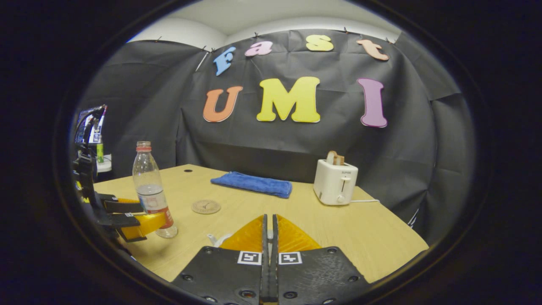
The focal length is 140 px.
Question: Estimate the camera's range to the spot at (327, 118).
(a) 35.3 cm
(b) 59.7 cm
Answer: b

Question: At what distance from the camera does the spot at (356, 153) appear?
(a) 112.9 cm
(b) 451.7 cm
(c) 225.8 cm
(d) 56.4 cm
Answer: d

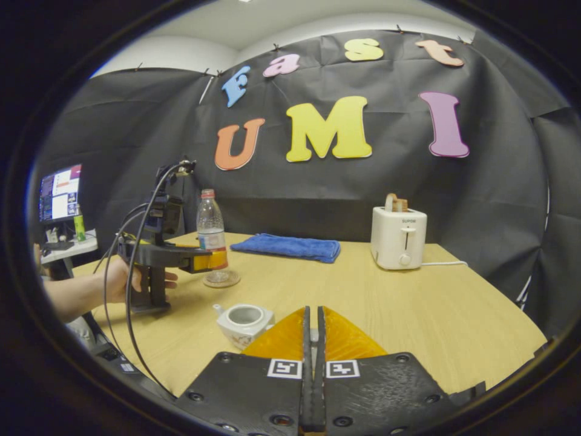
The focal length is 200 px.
Question: Estimate the camera's range to the spot at (436, 193).
(a) 28.5 cm
(b) 9.2 cm
(c) 16.2 cm
(d) 50.3 cm
Answer: d

Question: At what distance from the camera does the spot at (282, 284) appear?
(a) 21.6 cm
(b) 38.4 cm
Answer: b

